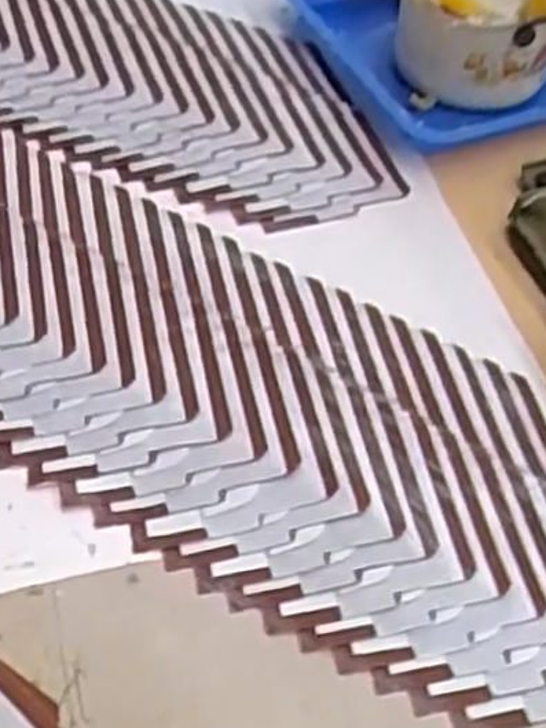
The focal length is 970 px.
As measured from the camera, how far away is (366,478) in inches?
23.05

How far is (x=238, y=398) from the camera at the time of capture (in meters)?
0.623

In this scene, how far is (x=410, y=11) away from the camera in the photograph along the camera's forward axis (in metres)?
0.794

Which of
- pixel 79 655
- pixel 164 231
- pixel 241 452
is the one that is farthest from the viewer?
pixel 164 231

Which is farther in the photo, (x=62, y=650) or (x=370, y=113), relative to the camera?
(x=370, y=113)

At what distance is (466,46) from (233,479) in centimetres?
40.6

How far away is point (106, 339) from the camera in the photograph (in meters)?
0.650

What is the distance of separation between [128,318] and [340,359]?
0.482 feet

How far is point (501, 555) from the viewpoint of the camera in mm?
554

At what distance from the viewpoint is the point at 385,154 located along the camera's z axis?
0.797 meters

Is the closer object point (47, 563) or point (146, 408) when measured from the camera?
point (47, 563)

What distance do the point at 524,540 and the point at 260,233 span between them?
0.316 meters

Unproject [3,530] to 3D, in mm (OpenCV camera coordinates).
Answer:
(-157, 97, 563)

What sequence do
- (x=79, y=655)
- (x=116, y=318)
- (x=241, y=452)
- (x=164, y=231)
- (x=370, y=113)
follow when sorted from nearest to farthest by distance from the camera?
(x=79, y=655), (x=241, y=452), (x=116, y=318), (x=164, y=231), (x=370, y=113)

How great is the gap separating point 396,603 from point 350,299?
24.1 centimetres

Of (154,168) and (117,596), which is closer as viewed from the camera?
(117,596)

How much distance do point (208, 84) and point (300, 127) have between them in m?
0.099

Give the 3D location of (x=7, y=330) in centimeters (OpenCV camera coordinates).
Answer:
(-17.6, -2.1, 65.6)

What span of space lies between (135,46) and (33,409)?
0.424 m

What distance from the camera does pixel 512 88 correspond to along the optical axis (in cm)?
81.5

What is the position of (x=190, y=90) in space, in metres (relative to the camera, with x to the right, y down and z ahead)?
(-0.070, -0.232, 0.852)

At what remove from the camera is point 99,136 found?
818 mm

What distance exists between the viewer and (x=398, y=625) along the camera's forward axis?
1.721 feet
